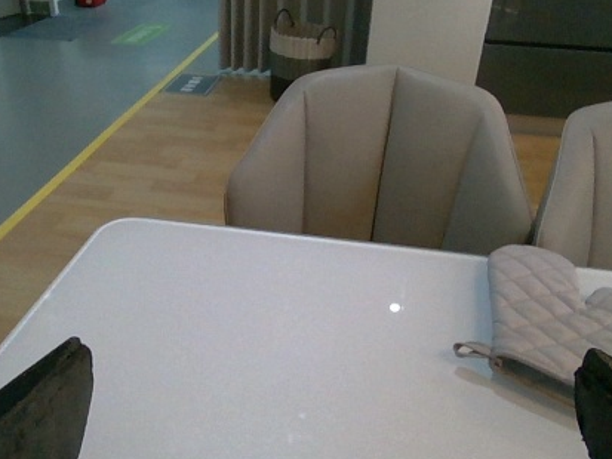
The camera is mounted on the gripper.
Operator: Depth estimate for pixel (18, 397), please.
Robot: Around 79 millimetres
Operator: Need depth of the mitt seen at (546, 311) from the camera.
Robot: Around 656 millimetres
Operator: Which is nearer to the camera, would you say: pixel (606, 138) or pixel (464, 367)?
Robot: Pixel (464, 367)
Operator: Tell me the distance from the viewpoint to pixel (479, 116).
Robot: Around 858 millimetres
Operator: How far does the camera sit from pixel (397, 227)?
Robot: Around 937 millimetres
